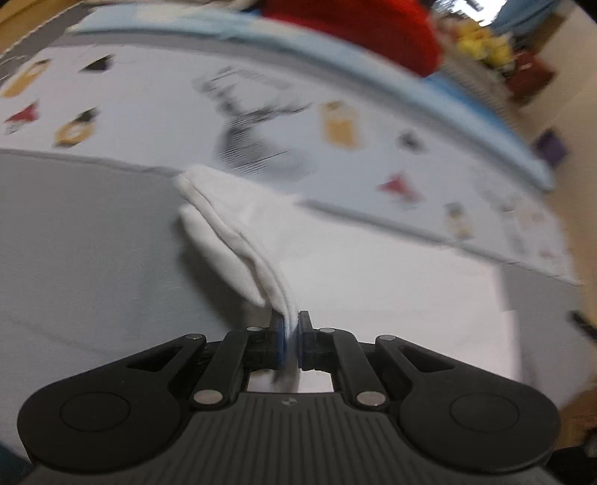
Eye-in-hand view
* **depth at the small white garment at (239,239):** 16.6cm
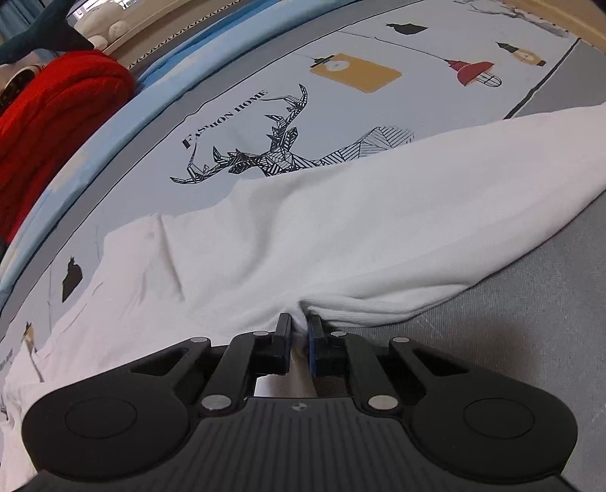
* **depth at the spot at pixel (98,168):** 38.7cm
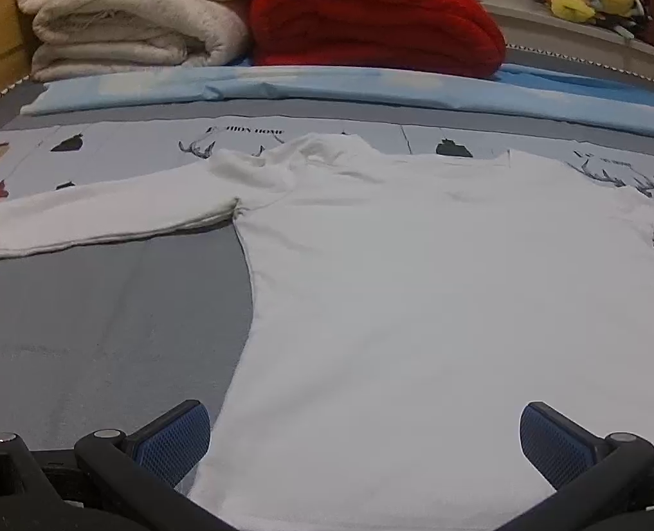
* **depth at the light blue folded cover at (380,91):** 86.4cm
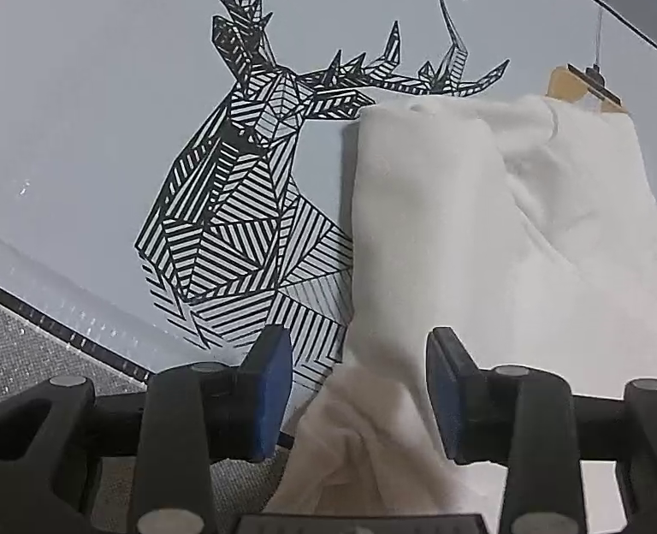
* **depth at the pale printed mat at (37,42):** 22.8cm
